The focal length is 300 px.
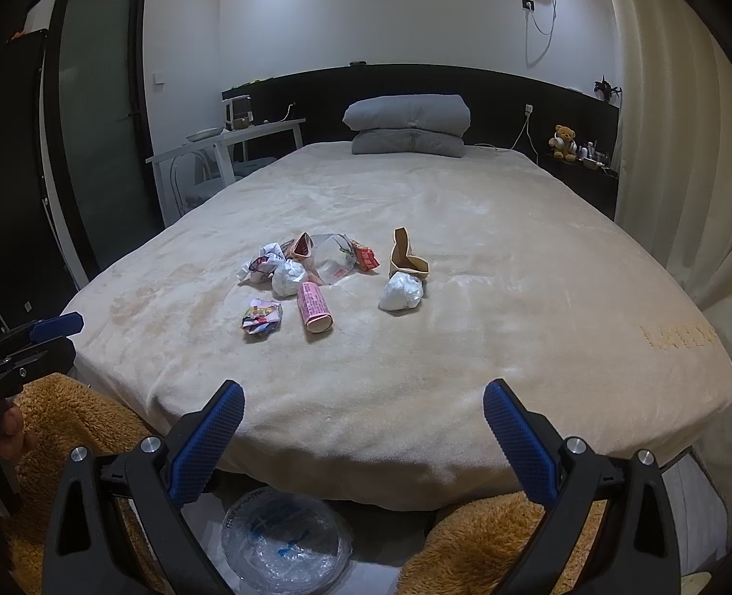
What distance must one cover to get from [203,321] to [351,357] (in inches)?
8.94

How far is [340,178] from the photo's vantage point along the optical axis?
97.1 centimetres

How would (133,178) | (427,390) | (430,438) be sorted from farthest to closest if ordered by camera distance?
(133,178) > (427,390) > (430,438)

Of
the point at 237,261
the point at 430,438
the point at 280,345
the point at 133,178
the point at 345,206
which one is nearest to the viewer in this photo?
the point at 430,438

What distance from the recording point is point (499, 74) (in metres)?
1.382

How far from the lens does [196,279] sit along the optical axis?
45.5cm

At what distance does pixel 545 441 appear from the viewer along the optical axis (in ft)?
0.221

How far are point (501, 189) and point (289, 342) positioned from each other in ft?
2.705

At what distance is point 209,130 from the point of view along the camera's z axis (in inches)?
43.14

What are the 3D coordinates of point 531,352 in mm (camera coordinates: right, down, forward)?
(198, 65, 308)

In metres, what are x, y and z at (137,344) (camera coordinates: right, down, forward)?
(-0.355, 0.071, 0.353)

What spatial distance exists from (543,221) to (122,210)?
188.3 cm

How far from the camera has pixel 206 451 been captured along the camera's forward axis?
7.3 cm

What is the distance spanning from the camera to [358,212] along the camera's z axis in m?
0.652

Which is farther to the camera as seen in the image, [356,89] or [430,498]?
[356,89]

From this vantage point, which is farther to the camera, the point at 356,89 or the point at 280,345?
the point at 356,89

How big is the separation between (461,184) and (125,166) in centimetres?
170.1

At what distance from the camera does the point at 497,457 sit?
0.784ft

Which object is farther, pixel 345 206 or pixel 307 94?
pixel 307 94

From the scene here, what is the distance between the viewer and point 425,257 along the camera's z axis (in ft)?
1.572

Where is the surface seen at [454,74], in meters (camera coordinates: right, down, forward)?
(0.589, -1.462, 1.458)

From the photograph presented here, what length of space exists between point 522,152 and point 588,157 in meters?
0.514
